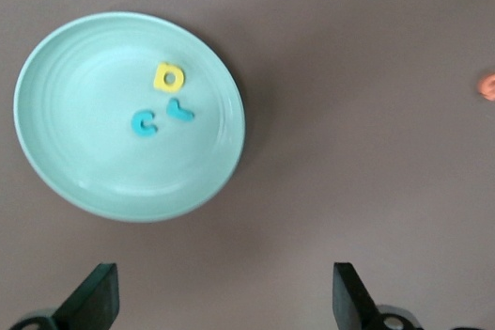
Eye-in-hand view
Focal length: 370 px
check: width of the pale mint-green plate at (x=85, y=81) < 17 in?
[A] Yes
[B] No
A
